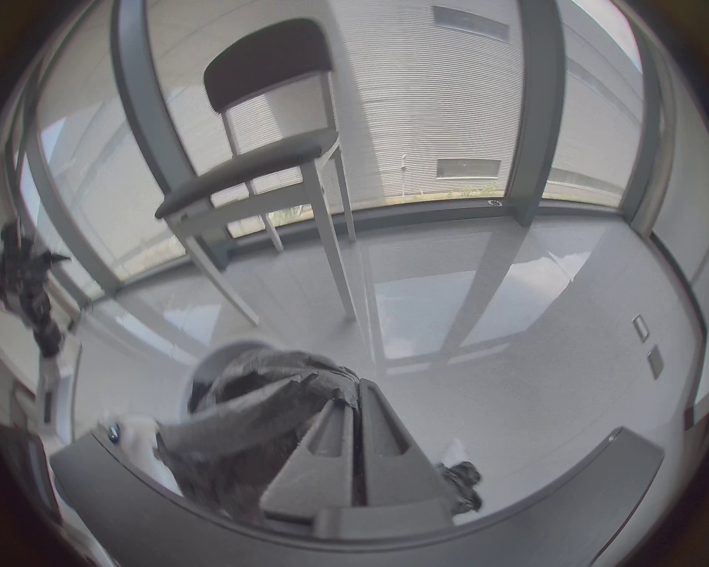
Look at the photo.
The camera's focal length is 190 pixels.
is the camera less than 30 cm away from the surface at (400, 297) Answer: nope
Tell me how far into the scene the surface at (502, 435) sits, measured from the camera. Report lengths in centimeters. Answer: 26.8 cm
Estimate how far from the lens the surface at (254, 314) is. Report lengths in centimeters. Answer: 57.8 cm
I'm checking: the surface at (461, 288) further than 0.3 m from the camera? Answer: yep
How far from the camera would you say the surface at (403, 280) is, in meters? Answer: 0.605 m
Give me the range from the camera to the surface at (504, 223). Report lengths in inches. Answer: 28.6 in
